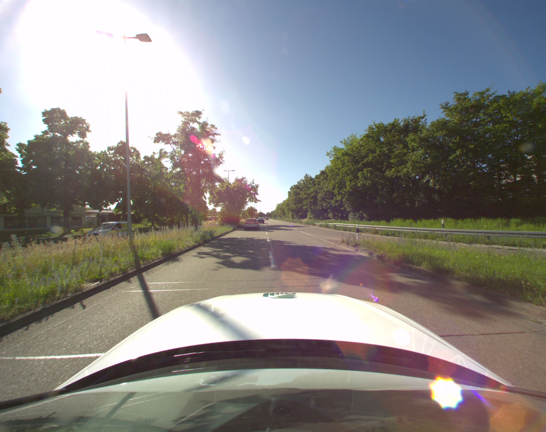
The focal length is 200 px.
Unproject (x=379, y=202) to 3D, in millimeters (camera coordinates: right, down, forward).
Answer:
(14088, -1717, 28056)

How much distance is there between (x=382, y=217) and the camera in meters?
26.2

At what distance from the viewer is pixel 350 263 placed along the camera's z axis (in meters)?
6.49

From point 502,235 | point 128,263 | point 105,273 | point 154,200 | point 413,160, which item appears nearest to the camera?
point 105,273

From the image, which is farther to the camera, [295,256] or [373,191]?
[373,191]

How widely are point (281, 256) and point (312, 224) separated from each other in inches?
997

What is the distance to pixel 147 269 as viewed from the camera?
6038 millimetres

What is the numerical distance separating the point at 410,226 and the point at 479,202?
8446 mm

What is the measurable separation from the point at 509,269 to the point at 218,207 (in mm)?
33509

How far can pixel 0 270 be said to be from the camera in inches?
165

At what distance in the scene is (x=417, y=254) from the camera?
574cm

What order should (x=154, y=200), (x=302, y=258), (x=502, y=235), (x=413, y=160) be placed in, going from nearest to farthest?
(x=302, y=258) < (x=502, y=235) < (x=413, y=160) < (x=154, y=200)

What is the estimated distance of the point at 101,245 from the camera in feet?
22.9

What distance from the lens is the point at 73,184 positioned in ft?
75.4

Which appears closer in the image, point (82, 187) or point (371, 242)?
point (371, 242)

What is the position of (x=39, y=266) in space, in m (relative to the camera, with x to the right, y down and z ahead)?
(-5.58, 1.19, 4.79)

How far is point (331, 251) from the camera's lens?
8.83m

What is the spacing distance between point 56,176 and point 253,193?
29.1 meters

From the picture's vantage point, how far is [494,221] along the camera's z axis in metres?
15.6

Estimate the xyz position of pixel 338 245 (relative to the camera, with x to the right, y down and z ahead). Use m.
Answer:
(3.29, 1.58, 10.86)

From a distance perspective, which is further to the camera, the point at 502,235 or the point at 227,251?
the point at 502,235

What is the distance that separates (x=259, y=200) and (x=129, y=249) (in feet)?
133

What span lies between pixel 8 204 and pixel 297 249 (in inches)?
1355
